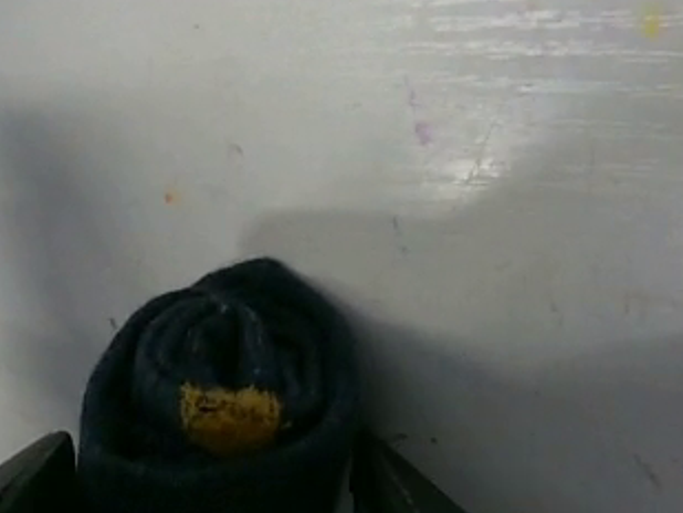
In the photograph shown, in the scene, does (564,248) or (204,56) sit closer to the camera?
(564,248)

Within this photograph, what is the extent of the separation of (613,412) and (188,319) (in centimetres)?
6.3

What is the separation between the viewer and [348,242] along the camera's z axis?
0.13 m

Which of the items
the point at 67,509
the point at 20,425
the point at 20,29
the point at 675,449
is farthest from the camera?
the point at 20,425

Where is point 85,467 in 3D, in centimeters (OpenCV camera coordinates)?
(-4.0, 3.3, 13.0)

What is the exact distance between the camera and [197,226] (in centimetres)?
15.6

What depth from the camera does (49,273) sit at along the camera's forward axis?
0.651 feet

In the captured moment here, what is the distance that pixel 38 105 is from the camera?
0.18 metres

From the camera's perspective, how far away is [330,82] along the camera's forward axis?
125 millimetres

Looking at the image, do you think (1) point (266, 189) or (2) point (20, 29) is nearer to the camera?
(1) point (266, 189)

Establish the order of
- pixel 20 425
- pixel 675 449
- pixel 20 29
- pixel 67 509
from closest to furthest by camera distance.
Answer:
pixel 675 449 < pixel 67 509 < pixel 20 29 < pixel 20 425

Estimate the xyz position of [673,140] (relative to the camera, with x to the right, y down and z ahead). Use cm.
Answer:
(3.5, -1.2, 9.8)

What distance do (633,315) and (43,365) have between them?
6.29 inches

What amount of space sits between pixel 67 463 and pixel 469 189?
0.242 ft

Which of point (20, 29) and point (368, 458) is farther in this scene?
point (20, 29)

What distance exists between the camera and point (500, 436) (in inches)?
5.04

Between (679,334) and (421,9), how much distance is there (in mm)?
50

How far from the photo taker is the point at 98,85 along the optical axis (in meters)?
0.16

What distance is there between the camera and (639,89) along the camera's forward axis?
0.10 m

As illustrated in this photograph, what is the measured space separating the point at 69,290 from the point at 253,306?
2.95 inches

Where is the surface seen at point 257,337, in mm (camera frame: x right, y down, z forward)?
(-13, 12, 131)

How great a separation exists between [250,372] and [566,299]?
46 mm

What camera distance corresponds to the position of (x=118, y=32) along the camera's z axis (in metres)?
0.15
